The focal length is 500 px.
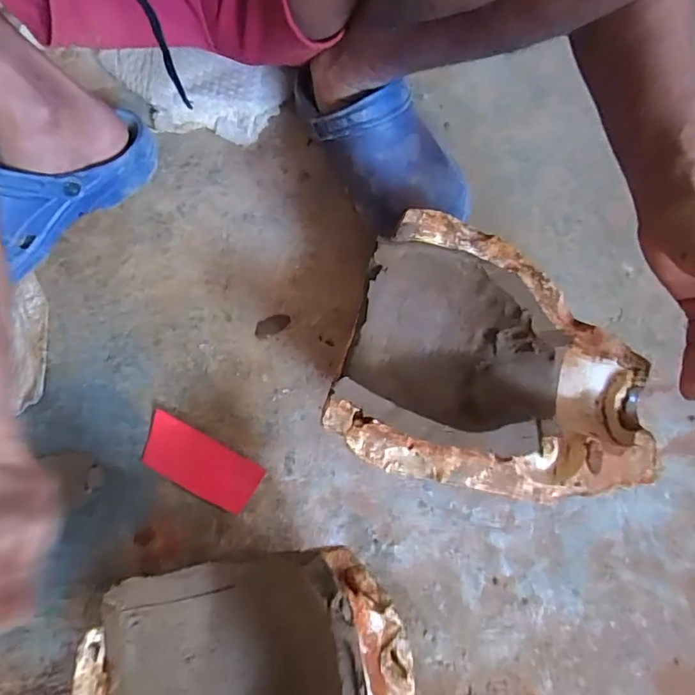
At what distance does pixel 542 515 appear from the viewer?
1.290 ft

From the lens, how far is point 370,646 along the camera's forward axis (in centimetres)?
28.7

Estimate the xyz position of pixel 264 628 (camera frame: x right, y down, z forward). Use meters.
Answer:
(-0.054, 0.183, 0.327)

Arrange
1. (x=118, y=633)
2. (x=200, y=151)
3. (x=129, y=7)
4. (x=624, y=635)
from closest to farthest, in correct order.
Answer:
(x=118, y=633)
(x=624, y=635)
(x=129, y=7)
(x=200, y=151)

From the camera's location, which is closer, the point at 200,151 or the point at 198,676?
the point at 198,676

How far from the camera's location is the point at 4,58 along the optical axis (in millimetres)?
407

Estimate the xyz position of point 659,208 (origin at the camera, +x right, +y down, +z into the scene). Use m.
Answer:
(0.196, -0.087, 0.315)

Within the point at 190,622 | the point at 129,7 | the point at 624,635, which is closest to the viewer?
the point at 190,622

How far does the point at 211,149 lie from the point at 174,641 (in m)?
0.464

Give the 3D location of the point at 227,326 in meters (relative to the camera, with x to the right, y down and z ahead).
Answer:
(-0.112, -0.020, 0.468)

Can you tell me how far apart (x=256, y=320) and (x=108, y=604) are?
0.255 metres

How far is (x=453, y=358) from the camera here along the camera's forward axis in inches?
16.51

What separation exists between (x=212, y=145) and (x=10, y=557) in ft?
1.408

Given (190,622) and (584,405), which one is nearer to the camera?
(190,622)

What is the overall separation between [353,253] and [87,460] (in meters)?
0.296

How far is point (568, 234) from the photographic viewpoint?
0.489m

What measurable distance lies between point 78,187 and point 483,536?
1.557 feet

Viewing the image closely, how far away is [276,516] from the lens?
402mm

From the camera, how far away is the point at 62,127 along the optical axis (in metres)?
0.453

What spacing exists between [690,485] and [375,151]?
0.381 m

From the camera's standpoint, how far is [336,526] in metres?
0.397

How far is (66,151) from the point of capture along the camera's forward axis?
1.517ft

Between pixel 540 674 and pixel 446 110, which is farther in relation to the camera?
pixel 446 110
